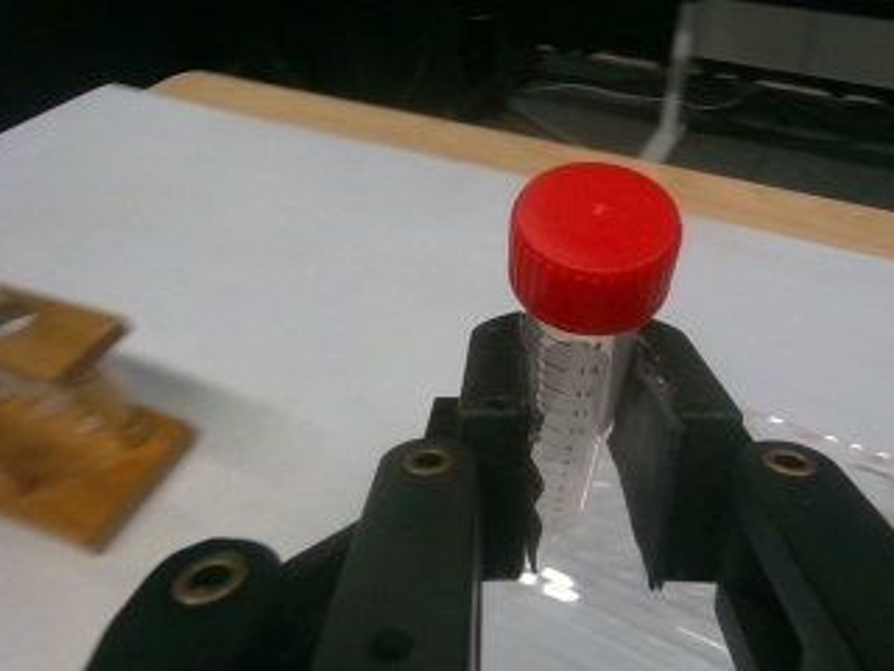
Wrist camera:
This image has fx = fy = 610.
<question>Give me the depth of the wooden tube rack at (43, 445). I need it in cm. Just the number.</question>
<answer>28.8</answer>
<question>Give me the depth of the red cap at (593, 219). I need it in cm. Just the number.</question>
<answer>6.5</answer>
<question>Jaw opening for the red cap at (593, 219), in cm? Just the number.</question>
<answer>1.8</answer>
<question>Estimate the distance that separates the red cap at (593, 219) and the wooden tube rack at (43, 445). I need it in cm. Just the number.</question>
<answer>32.9</answer>
